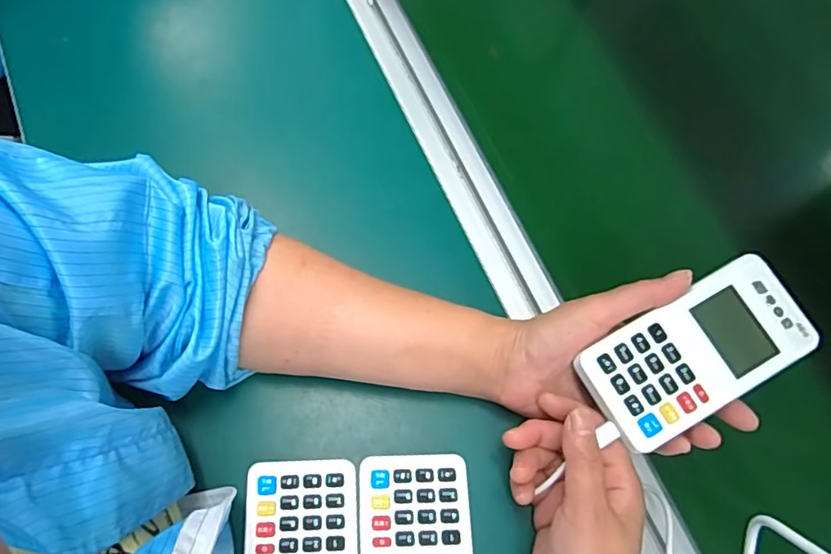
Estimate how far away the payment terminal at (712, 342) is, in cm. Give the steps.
Endpoints: (600, 439), (803, 311)
Actual size ≈ 14.7 cm
Apparent size = sqrt((803 - 600)^2 + (439 - 311)^2) = 240 px
Focal length ≈ 570 px
Depth = focal length * actual size / apparent size = 570 * 14.7 / 240 = 34.9 cm
